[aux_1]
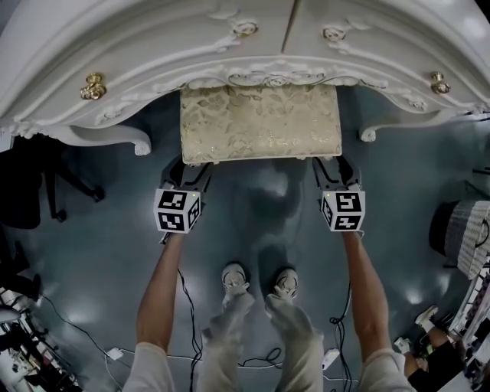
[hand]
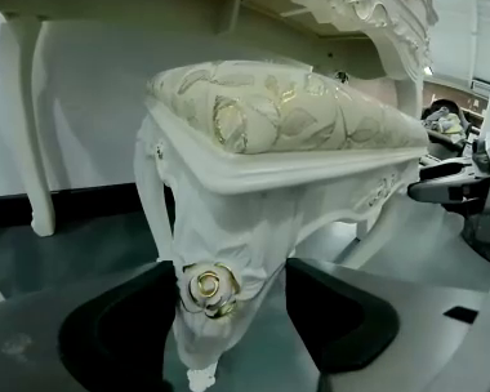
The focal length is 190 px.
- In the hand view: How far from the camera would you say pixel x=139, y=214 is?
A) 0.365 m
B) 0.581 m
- B
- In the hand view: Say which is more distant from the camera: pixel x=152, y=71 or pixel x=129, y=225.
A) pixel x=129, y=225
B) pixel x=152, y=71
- A
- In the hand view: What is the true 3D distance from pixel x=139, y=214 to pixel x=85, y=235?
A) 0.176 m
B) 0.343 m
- A
